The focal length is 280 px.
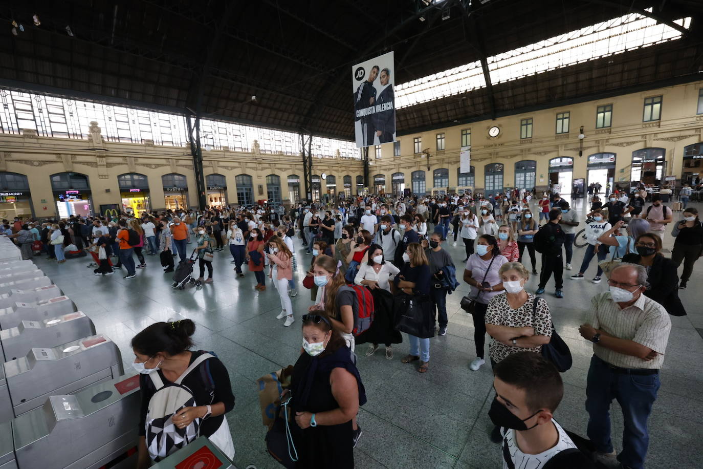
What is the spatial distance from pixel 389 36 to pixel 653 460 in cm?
2581

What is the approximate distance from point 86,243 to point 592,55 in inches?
1464

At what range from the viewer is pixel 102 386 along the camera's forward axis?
6.01ft

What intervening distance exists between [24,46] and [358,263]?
2305 centimetres

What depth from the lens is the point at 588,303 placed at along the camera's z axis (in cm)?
504

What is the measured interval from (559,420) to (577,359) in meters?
1.23

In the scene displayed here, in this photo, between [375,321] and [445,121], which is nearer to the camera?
[375,321]

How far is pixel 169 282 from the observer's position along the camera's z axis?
24.9 ft

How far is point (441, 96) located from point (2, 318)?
35380mm

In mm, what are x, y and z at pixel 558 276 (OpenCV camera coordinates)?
(3844, 775, 5211)

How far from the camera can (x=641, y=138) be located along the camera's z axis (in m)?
24.7

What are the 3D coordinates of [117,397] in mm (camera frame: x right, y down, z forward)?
(-1456, 1011, 1745)

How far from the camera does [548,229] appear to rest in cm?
512

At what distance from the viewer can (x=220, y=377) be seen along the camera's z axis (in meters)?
1.76

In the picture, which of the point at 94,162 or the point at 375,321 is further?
the point at 94,162

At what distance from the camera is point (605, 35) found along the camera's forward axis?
2172 cm

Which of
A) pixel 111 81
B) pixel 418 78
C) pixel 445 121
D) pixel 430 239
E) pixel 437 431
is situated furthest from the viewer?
pixel 445 121

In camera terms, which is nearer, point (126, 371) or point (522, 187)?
point (126, 371)

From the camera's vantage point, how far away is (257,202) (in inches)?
1136

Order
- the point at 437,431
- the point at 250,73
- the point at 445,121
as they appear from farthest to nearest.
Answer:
the point at 445,121 → the point at 250,73 → the point at 437,431

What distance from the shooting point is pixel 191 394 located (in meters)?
1.64

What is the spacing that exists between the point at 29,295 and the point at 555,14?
2861 centimetres

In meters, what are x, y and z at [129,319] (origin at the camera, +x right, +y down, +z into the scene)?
(-4.26, 1.63, 5.38)
